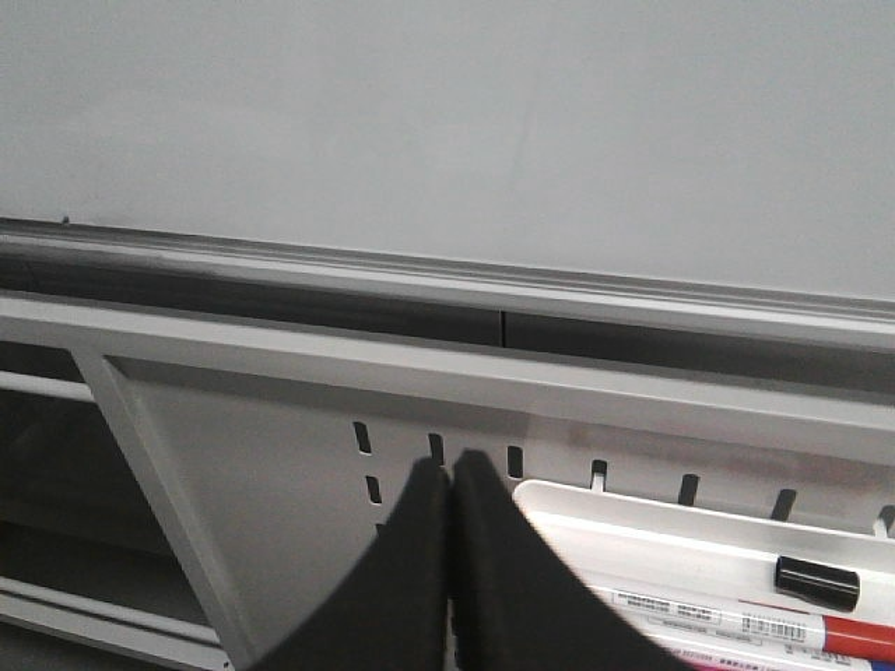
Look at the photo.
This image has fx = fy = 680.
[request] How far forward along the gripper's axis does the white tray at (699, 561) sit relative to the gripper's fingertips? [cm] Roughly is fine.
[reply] Moving straight along its axis, the tool tip reaches the level of the white tray after 16 cm.
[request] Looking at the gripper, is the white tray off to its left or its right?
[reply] To bring the tool in line with the white tray, nudge it right.
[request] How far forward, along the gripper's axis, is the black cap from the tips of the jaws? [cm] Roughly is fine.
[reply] The along-axis distance from the fingertips to the black cap works out to 14 cm.
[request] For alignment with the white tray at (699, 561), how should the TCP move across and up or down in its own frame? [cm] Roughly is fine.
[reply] The in-plane displacement from the gripper axis to the white tray at (699, 561) amounts to 12 cm to the right and 15 cm down.
